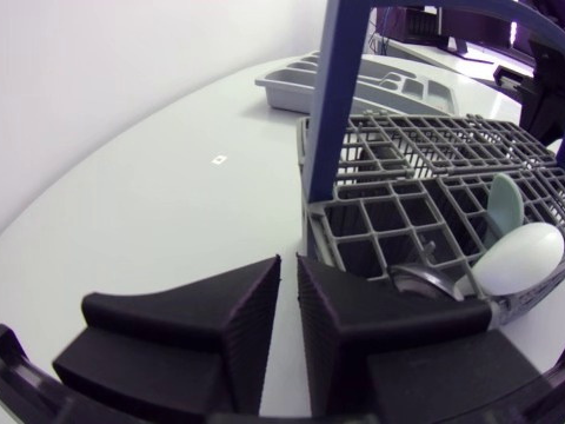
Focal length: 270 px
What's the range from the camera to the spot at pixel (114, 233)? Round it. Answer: That's 26 centimetres.
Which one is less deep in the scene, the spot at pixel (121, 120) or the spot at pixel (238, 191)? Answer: The nearer one is the spot at pixel (238, 191).
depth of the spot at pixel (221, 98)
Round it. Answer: 51 centimetres, roughly.
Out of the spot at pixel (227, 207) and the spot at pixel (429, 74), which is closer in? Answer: The spot at pixel (227, 207).
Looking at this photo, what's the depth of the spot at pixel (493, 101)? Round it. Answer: Estimated at 52 centimetres.
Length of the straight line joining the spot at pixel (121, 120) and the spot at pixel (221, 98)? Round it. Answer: Approximately 22 centimetres.
